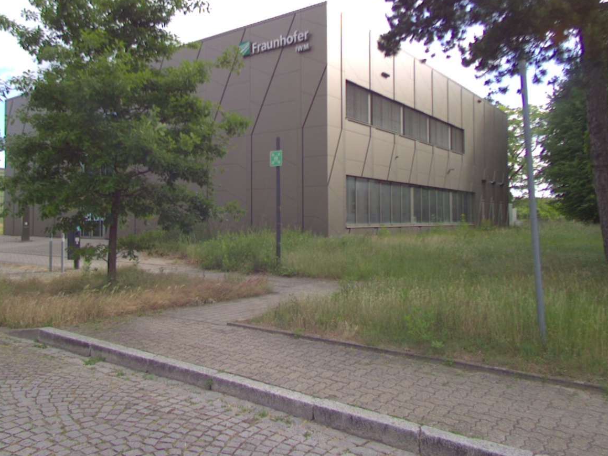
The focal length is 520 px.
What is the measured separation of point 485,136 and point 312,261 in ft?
101

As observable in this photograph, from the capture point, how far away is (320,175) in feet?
70.6

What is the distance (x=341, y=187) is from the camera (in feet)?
72.8

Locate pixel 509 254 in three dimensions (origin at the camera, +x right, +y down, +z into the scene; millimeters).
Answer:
(6165, 739, 17074)

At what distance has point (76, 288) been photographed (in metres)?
9.89

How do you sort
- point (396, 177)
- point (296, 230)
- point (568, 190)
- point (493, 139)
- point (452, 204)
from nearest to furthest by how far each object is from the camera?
1. point (296, 230)
2. point (396, 177)
3. point (493, 139)
4. point (568, 190)
5. point (452, 204)

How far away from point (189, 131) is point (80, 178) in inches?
81.8

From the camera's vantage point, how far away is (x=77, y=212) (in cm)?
950

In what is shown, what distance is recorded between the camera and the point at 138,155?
8.29 metres

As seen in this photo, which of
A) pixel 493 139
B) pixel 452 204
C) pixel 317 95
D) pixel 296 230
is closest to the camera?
pixel 296 230

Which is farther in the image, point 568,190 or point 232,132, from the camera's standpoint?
point 568,190

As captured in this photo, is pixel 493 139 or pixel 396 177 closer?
pixel 396 177

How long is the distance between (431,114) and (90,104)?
26.2 m

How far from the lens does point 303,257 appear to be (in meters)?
13.9

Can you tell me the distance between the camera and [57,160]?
30.7 ft

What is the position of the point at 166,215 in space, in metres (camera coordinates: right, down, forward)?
(-2.56, -0.22, 9.49)

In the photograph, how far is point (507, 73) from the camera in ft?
35.8

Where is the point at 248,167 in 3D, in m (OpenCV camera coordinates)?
(-2.50, -2.67, 23.48)

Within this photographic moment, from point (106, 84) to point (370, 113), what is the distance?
18.3 meters

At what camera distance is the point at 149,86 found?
9517mm

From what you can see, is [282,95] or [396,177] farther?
[396,177]

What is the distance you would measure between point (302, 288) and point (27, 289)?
17.7 feet

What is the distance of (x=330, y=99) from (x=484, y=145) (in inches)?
894
